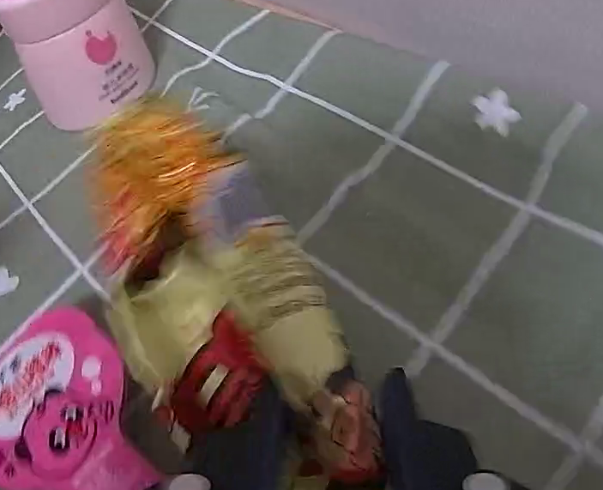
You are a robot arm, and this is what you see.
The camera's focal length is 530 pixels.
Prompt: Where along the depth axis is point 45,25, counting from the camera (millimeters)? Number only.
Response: 157

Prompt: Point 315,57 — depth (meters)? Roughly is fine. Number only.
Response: 0.19

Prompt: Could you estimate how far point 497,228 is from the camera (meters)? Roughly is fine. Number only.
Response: 0.13

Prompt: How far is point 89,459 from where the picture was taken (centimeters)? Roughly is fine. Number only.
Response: 11

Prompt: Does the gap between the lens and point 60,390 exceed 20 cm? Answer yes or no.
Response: no

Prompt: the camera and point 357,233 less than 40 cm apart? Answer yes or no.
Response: yes

